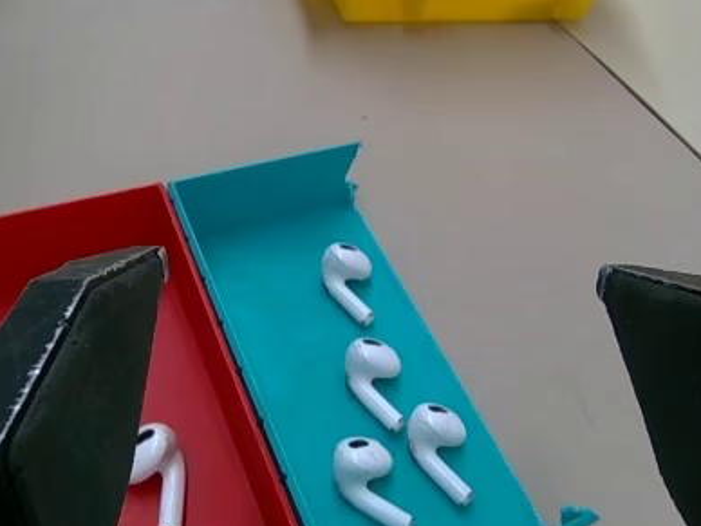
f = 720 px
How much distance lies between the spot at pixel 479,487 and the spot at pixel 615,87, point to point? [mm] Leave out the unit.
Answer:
232
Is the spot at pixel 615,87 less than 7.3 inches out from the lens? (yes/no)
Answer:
no
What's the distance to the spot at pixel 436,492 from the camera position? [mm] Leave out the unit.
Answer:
213
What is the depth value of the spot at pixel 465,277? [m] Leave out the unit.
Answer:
0.266
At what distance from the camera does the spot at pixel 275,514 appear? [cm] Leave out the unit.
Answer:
18.7
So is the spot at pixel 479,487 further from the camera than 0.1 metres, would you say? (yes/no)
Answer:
yes
